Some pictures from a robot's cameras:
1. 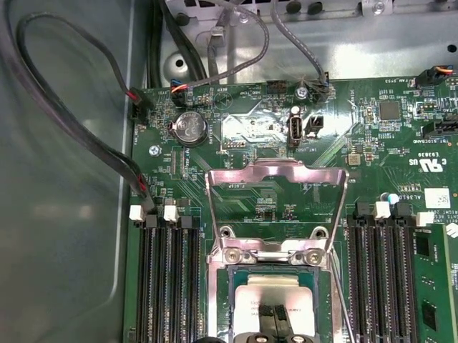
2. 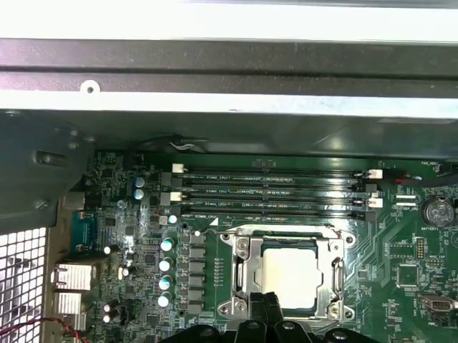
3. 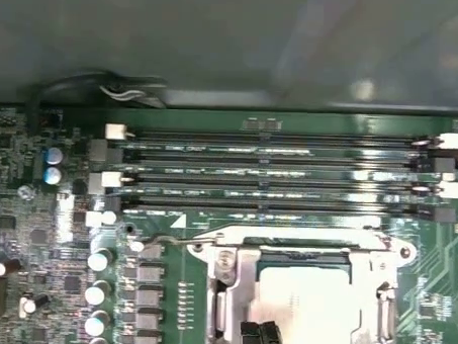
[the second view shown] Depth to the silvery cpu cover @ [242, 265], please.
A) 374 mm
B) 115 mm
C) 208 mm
C
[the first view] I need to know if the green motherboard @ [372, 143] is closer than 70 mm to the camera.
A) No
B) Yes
A
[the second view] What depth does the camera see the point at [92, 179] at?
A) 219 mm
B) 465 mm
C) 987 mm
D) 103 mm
A
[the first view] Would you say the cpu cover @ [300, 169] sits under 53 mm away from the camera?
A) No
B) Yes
A
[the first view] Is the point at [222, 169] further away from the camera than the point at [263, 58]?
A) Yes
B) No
B
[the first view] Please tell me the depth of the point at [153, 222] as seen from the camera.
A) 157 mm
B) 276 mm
A
